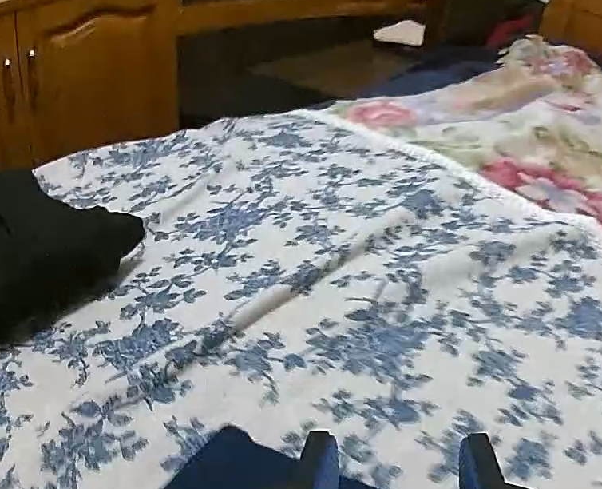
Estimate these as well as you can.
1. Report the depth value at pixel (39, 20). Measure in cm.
75.9 cm
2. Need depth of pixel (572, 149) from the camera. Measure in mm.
693 mm
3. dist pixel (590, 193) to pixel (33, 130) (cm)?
94.8 cm
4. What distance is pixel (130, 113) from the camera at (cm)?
100.5 cm
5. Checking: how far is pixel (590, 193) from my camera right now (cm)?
55.9 cm
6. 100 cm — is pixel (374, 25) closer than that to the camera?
No
